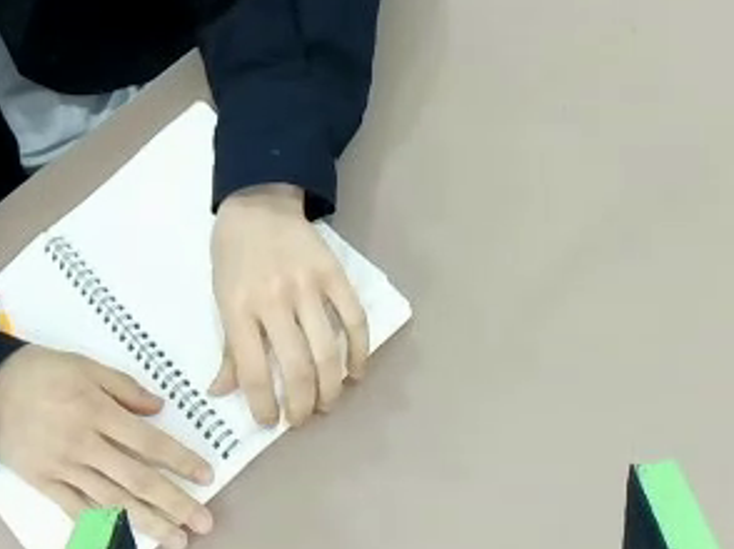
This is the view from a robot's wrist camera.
Where along the depth axis is pixel 582,243, counting from the camera?
Answer: 0.574 meters.
What distance separates pixel 255,500 from the camera?
Answer: 0.529 meters.
How far away does pixel 562,91 sit from the point where this was shot?
Answer: 0.608 meters.
Taking 0.9 meters as the threshold, is pixel 425,145 beyond it from the camera?
Answer: No.
How far does pixel 562,91 sit from pixel 582,243?
Answer: 0.112 meters.
how far is pixel 730,238 from pixel 303,190 in real life
Answer: 0.284 meters.
From where this photo was taken, how far away is pixel 113,315?
Answer: 0.563 meters.
what is distance of pixel 730,238 to the camera
Answer: 0.572 meters.
